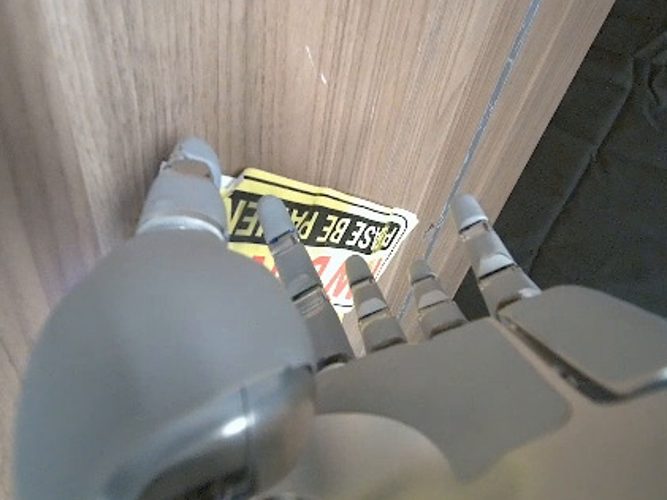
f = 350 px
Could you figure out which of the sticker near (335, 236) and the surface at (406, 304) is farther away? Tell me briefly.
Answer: The farther one is the surface at (406, 304).
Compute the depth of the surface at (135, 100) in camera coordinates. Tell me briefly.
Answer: The surface at (135, 100) sits about 0.136 m away.
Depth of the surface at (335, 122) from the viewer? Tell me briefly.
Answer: Looks like 0.215 m.
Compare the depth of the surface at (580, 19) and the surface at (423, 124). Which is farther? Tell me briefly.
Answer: The surface at (580, 19) is farther.
